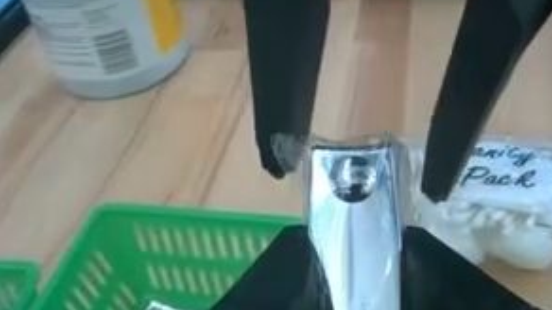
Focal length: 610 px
### How far away does the point at <231, 154> sit from the point where this was shot? Report lengths in cm.
Close to 39.6 centimetres.

### What's the depth to the point at <258, 218>? Report lengths in cm.
Roughly 27.2 centimetres from the viewpoint.

### What's the 3D distance the point at <345, 301> to the point at <492, 148>? Report lengths in cm.
That's roughly 24.7 centimetres.

### Tell me how far into the scene the point at <345, 301> sits, measured from the camera. Report lengths in cm.
Roughly 9.3 centimetres.

### How much distance lies between the point at <407, 131> and the point at <258, 218>, point to point? Report lengths in cm.
~15.0 centimetres

### What's the camera depth reading for the point at <537, 263>? Report lengths in cm.
About 28.1 centimetres from the camera.

### Does the camera see the point at <492, 148> from a shorter distance than the point at <407, 131>?
yes

### How far away does the point at <441, 101> sit from the point where this was shot? Report lengths in cm.
The camera is 10.8 centimetres from the point at <441, 101>.

